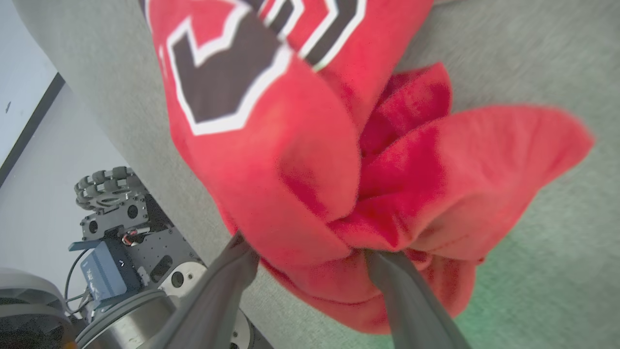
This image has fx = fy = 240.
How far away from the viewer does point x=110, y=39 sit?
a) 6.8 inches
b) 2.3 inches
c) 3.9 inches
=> a)
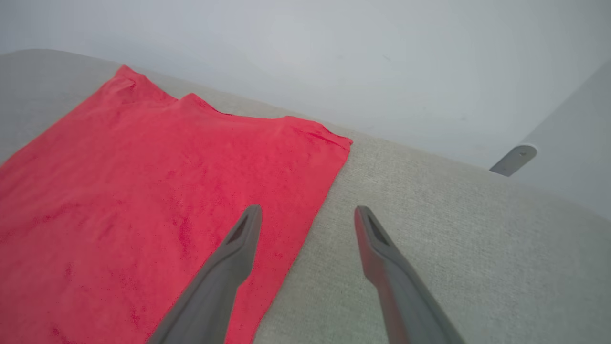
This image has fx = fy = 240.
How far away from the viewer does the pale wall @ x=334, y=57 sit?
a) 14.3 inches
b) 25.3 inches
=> a)
